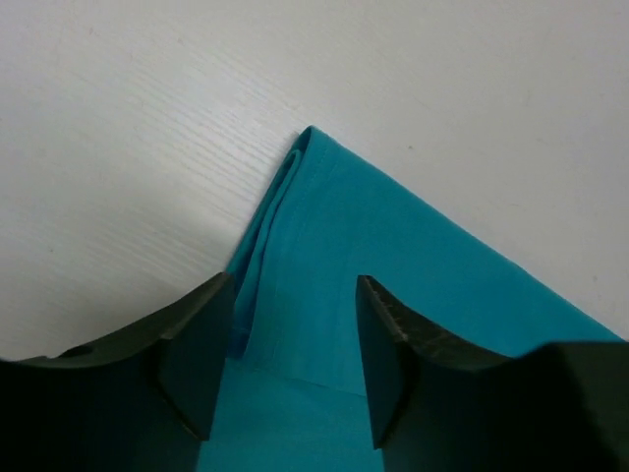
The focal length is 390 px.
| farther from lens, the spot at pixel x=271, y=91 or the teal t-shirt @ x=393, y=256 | teal t-shirt @ x=393, y=256 |
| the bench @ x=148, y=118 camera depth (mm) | 186 |
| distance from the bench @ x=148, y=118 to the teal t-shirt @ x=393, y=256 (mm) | 156 |
